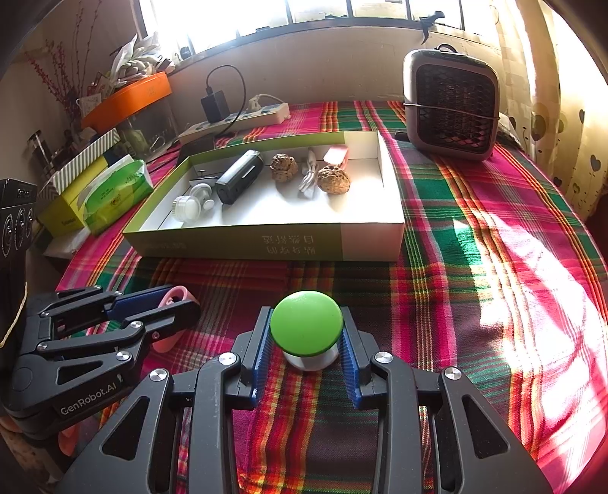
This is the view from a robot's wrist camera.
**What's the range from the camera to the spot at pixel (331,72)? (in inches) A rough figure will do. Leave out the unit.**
17

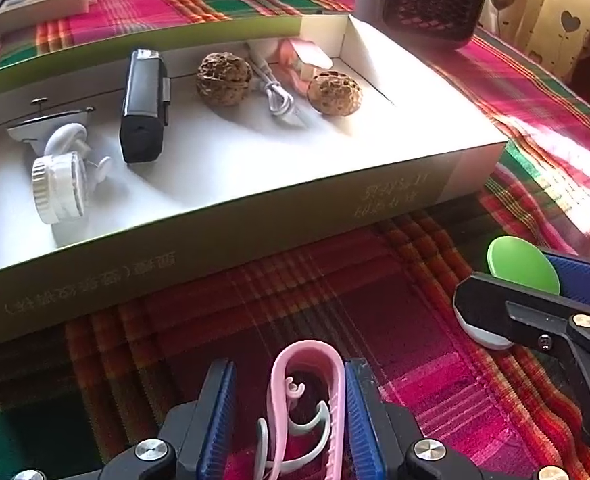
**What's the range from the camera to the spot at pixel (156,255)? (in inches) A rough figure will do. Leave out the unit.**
5

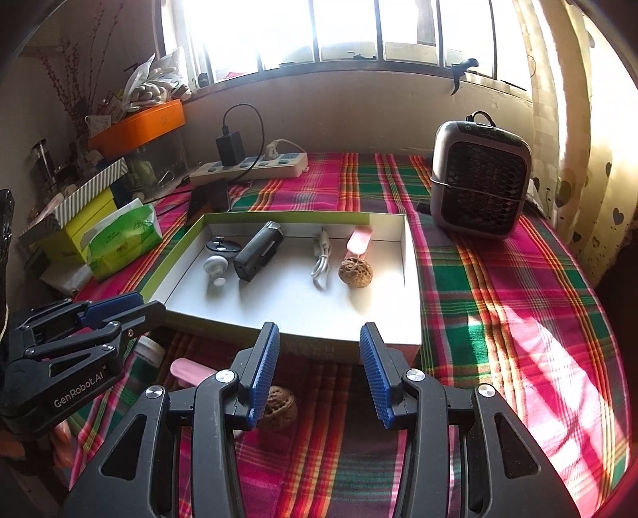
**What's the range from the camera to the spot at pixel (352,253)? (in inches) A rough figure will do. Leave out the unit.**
9

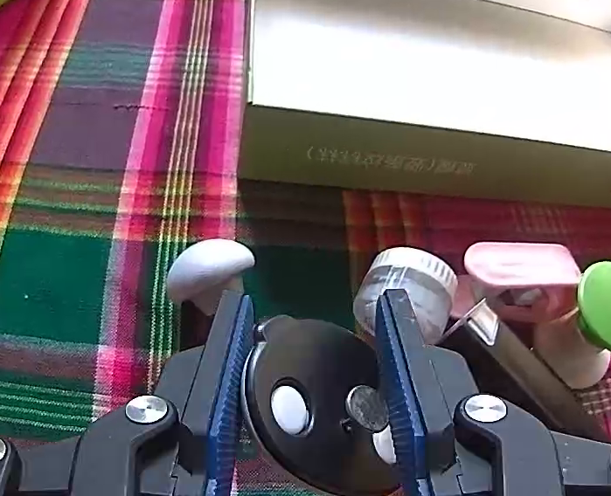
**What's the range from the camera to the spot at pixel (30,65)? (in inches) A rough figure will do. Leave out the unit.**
8

